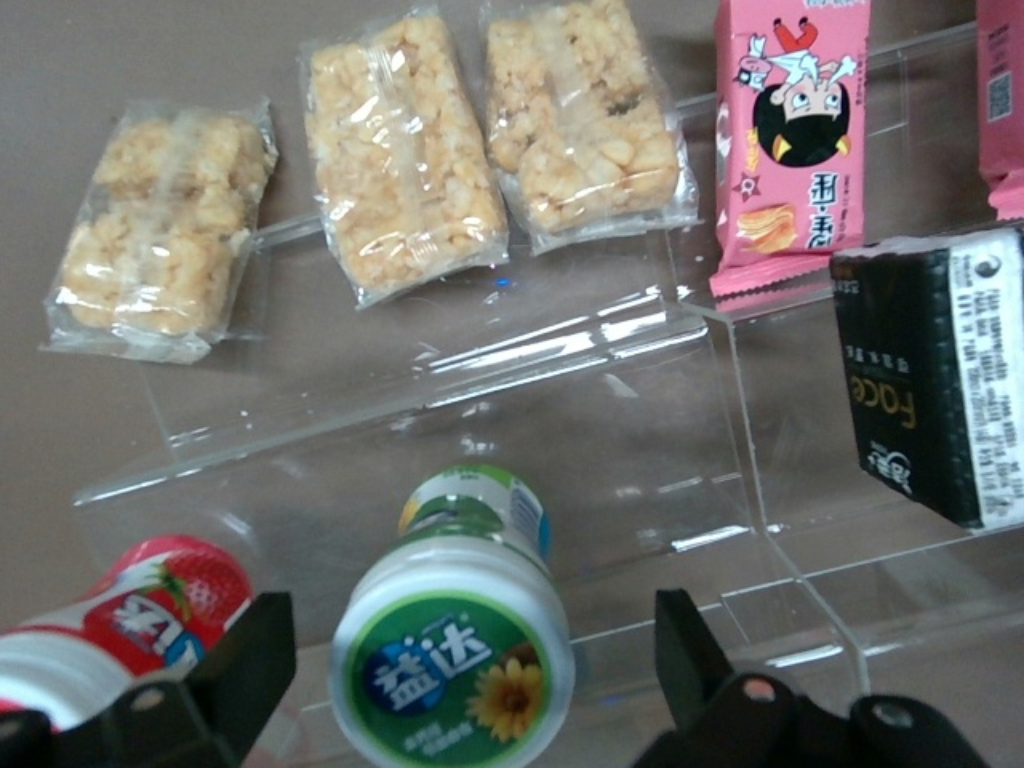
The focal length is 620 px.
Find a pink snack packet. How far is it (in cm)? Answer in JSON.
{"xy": [784, 136], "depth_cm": 21.5}
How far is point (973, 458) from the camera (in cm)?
15.4
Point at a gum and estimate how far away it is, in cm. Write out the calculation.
Location: (458, 640)
Opposite edges: (341, 618), (567, 618)
Size in pixels = 567 - 341 = 226 px
True size ≈ 5.0 cm
Distance from the camera = focal length · true size / size in pixels = 620 · 5.0 / 226 = 13.7 cm
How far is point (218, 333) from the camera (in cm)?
24.9
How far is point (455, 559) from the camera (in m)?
0.136
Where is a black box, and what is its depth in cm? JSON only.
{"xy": [928, 376], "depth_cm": 15.6}
